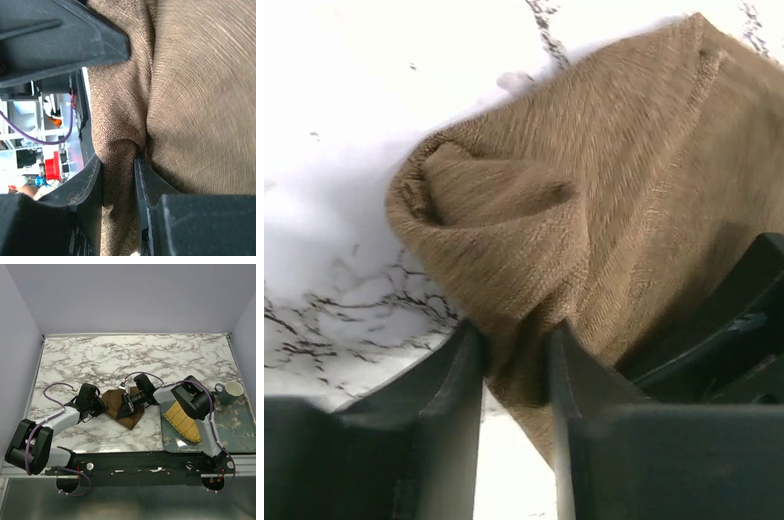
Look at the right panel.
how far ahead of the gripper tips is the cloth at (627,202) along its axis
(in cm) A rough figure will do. 4 cm
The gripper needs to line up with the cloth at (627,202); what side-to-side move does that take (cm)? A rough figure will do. right 4 cm
